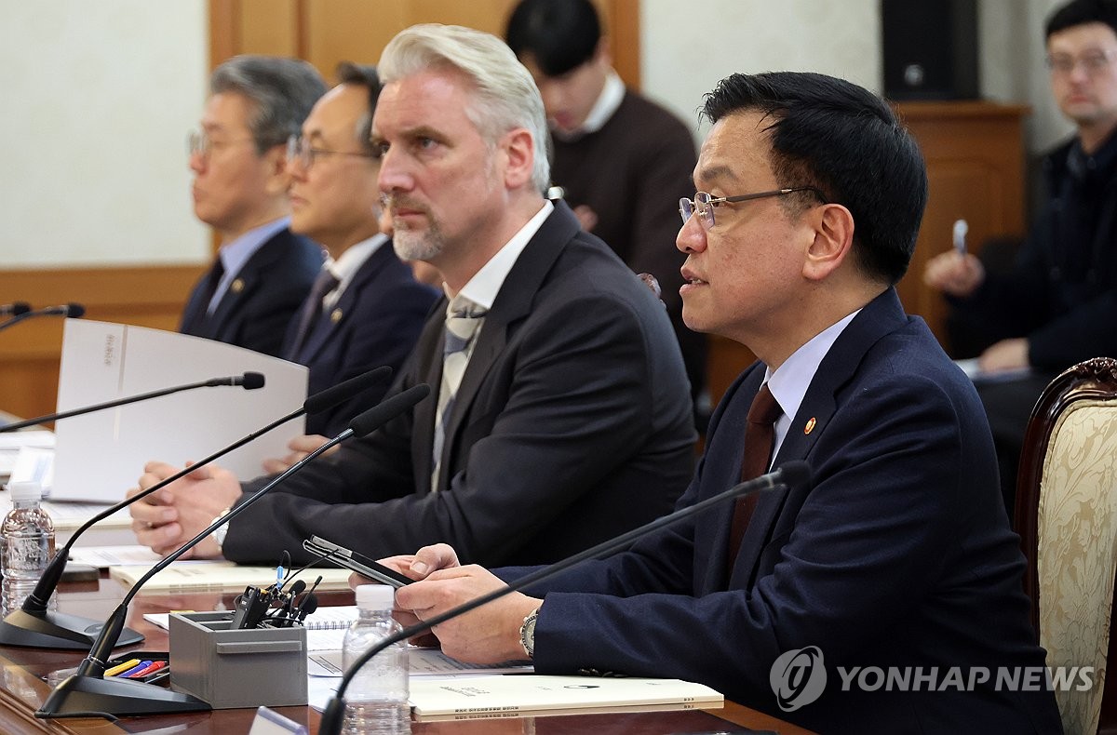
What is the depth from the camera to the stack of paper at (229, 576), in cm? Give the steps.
Edges: (110, 578), (351, 573)
Real span across the line of sight ≈ 23.9 cm
Span in the image = sqrt((351 - 110)^2 + (578 - 573)^2) = 241 px
Focal length ≈ 3420 px
Depth = focal length * real span / span in the image = 3420 * 23.9 / 241 = 339.2 cm
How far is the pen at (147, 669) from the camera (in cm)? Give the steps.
Edges: (129, 677), (163, 661)
Real span across the line of sight ≈ 3.3 cm
Span in the image = sqrt((163 - 129)^2 + (677 - 661)^2) = 38 px
Depth = focal length * real span / span in the image = 3420 * 3.3 / 38 = 297.0 cm
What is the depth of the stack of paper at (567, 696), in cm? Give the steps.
Edges: (409, 700), (710, 688)
Real span across the line of sight ≈ 25.2 cm
Span in the image = sqrt((710 - 409)^2 + (700 - 688)^2) = 301 px
Depth = focal length * real span / span in the image = 3420 * 25.2 / 301 = 286.3 cm
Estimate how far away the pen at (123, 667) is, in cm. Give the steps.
Edges: (104, 674), (142, 659)
Real span across the line of sight ≈ 3.5 cm
Span in the image = sqrt((142 - 104)^2 + (674 - 659)^2) = 41 px
Depth = focal length * real span / span in the image = 3420 * 3.5 / 41 = 292.0 cm
